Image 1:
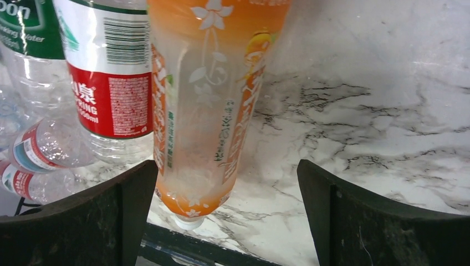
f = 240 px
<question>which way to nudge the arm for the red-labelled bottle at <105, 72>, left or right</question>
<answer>Left, that's it.</answer>
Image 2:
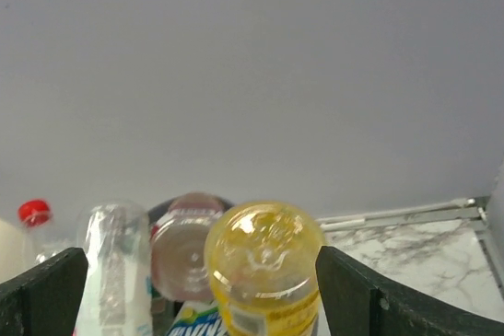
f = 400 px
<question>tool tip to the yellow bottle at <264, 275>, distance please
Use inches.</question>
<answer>Distance is 2.7 inches.</answer>
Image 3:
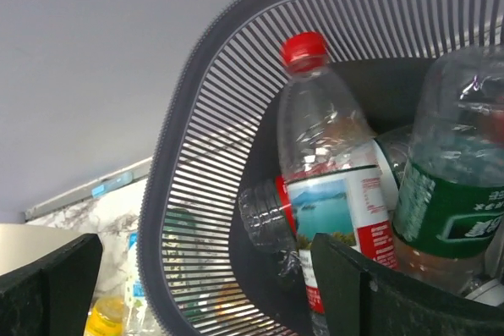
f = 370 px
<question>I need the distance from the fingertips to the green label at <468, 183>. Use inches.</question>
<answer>I estimate 6.8 inches.</answer>
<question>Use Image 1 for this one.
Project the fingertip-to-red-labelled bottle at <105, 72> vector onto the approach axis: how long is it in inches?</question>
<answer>About 1.3 inches along the axis.</answer>
